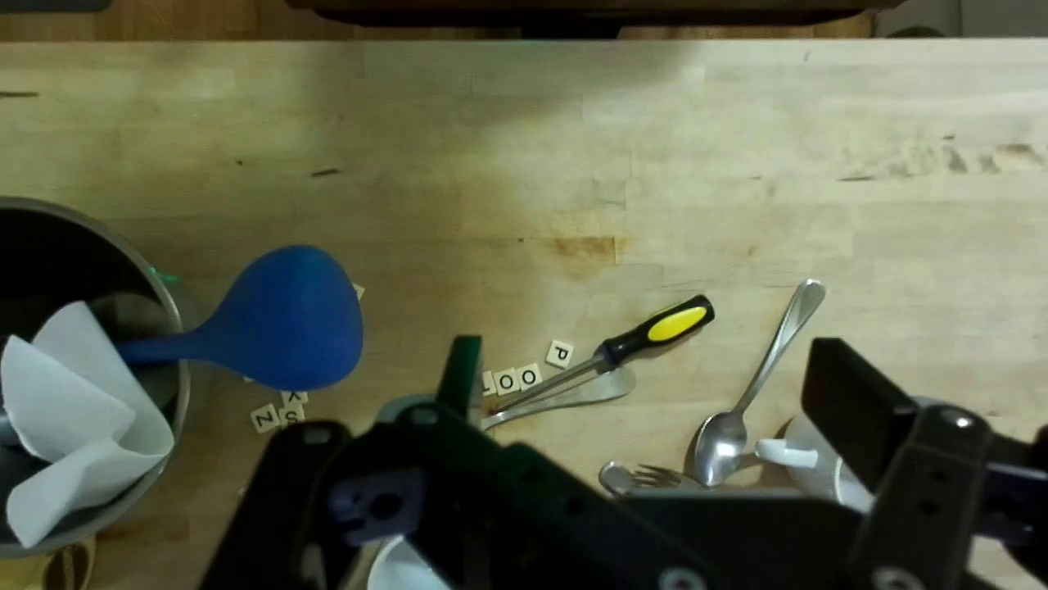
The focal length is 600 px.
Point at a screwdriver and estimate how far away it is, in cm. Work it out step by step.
Position in the image: (682, 318)
Edge pixels: (498, 411), (711, 304)
Apparent span = √((711 - 498)² + (411 - 304)²) = 238 px
Real span ≈ 19.1 cm
Distance from the camera = focal length × real span / apparent span = 600 × 19.1 / 238 = 48.2 cm
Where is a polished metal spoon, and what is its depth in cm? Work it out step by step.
Position in the image: (722, 431)
Edge pixels: (700, 482), (803, 281)
Apparent span = √((803 - 700)² + (482 - 281)²) = 226 px
Real span ≈ 18.8 cm
Distance from the camera = focal length × real span / apparent span = 600 × 18.8 / 226 = 49.9 cm
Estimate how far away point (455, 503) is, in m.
0.098
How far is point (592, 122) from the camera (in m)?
0.495
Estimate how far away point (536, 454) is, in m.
0.097
